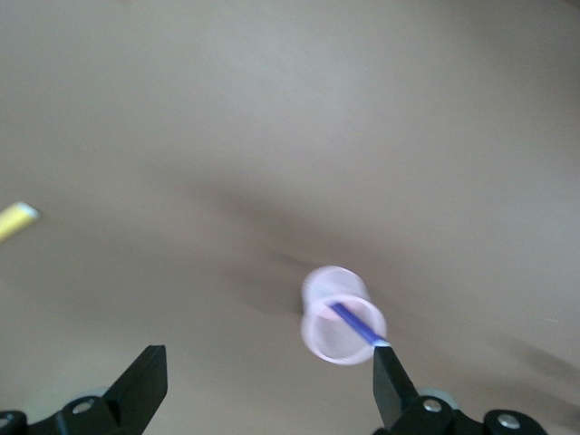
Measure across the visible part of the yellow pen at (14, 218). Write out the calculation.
True span ≈ 3.5 cm
Edges: (7, 207), (21, 229)
Span in pixels = sqrt((21 - 7)^2 + (229 - 207)^2) = 26 px
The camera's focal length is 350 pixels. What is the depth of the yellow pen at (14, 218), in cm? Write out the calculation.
Depth = focal length * true span / span in pixels = 350 * 3.5 / 26 = 47.1 cm
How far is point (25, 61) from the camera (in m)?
0.42
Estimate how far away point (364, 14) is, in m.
0.41
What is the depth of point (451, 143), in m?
0.45
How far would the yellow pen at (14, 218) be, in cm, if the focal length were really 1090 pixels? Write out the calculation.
Depth = focal length * true span / span in pixels = 1090 * 3.5 / 26 = 146.7 cm
